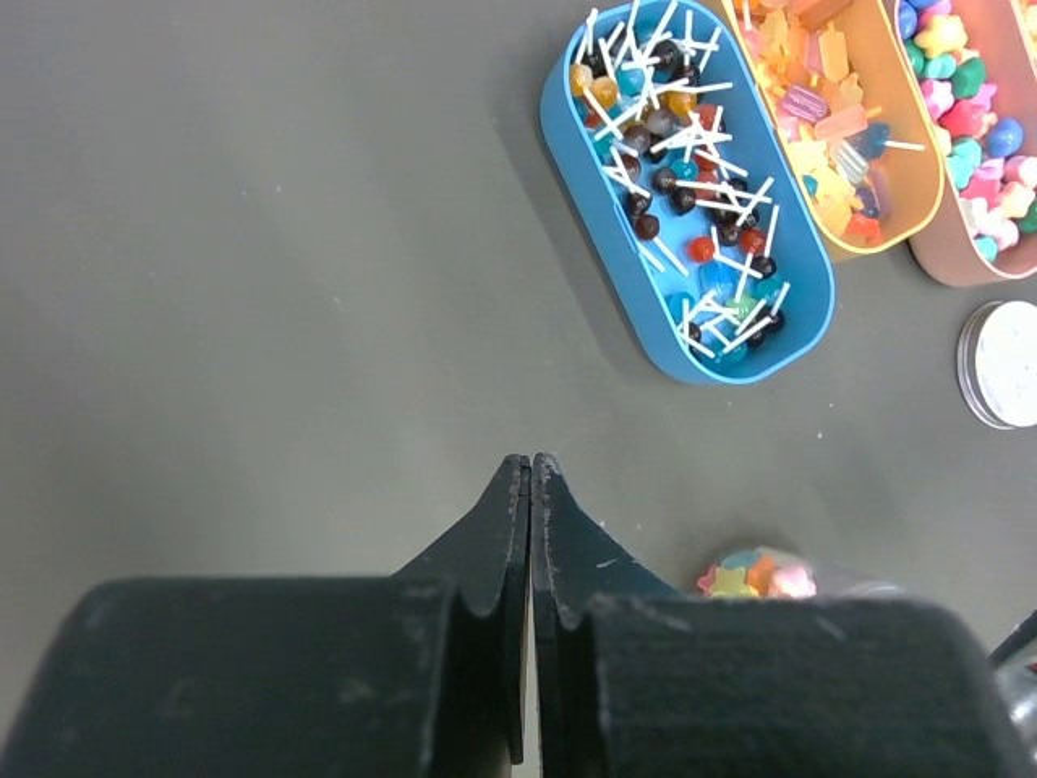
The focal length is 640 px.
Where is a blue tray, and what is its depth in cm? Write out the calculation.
Location: (640, 316)
Edge pixels: (588, 233), (782, 149)
Span in pixels = √((782 − 588)² + (233 − 149)²) = 211 px
Actual span ≈ 10.8 cm
Distance from the camera = focal length × actual span ÷ span in pixels = 640 × 10.8 ÷ 211 = 32.8 cm
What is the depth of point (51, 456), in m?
0.25
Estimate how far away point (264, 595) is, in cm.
3.4
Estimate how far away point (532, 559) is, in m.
0.09
